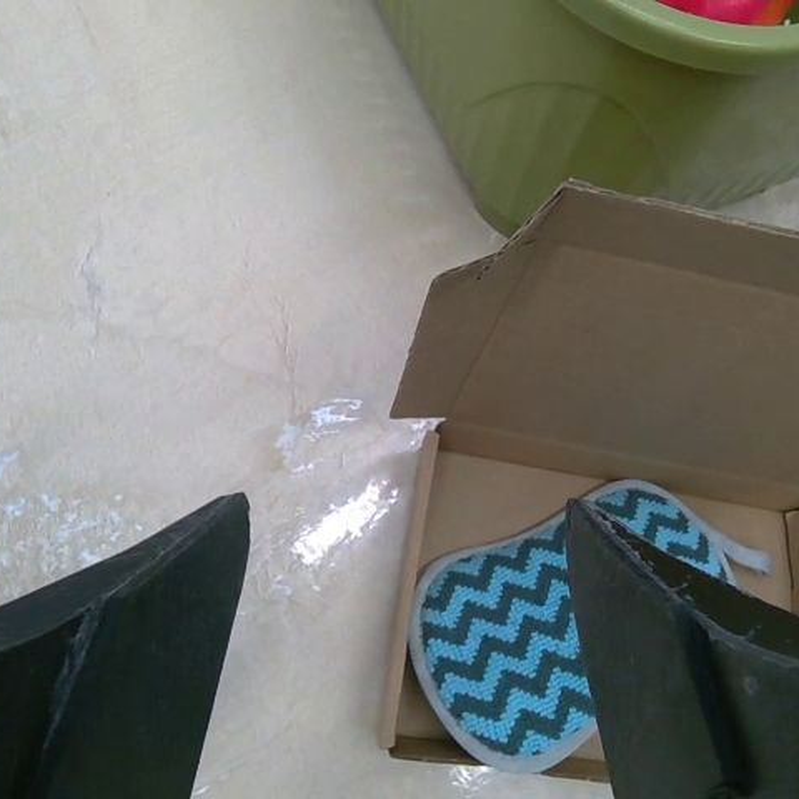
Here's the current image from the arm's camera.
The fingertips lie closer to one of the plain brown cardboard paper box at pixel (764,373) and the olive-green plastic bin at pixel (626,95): the plain brown cardboard paper box.
